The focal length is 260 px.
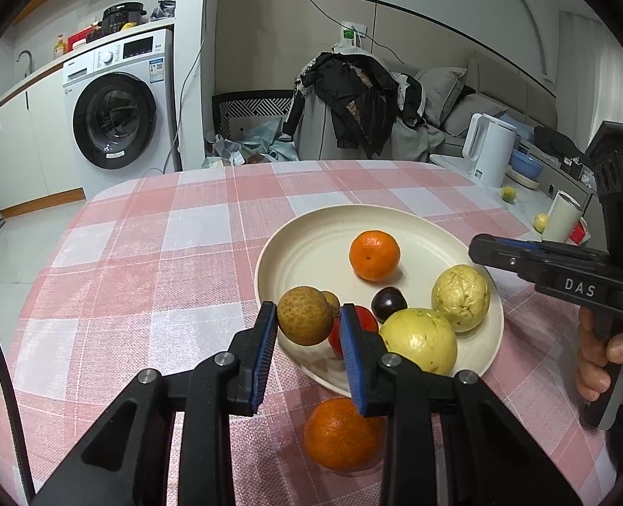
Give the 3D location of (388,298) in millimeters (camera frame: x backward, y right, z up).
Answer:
(-171, 53, -32)

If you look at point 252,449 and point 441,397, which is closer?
point 441,397

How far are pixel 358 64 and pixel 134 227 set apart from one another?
1.056 metres

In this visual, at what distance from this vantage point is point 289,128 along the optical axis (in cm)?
134.5

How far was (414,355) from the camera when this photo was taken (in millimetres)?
116

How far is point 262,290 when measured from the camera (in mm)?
175

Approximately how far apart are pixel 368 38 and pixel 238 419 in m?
2.017

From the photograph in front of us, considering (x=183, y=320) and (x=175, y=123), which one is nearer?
(x=183, y=320)

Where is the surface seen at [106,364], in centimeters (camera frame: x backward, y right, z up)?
(-12.9, -14.7, -8.3)

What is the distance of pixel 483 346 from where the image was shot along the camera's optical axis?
151mm

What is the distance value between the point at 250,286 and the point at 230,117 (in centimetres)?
164.9

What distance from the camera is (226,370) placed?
73 millimetres

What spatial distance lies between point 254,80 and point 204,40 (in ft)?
1.930

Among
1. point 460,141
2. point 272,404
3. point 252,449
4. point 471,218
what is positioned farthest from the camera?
point 460,141

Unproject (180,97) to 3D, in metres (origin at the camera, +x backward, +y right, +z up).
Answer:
(-0.920, -0.607, 0.710)

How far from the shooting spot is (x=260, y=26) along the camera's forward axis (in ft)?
3.743

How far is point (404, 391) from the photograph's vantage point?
0.064 m

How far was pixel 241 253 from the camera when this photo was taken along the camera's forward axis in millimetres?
233

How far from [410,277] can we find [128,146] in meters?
1.287

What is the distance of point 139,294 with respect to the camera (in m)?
0.183

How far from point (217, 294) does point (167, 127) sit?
1143 mm

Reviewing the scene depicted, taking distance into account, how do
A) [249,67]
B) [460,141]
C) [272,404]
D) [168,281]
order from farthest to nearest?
[249,67] → [460,141] → [168,281] → [272,404]

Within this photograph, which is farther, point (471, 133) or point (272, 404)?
point (471, 133)
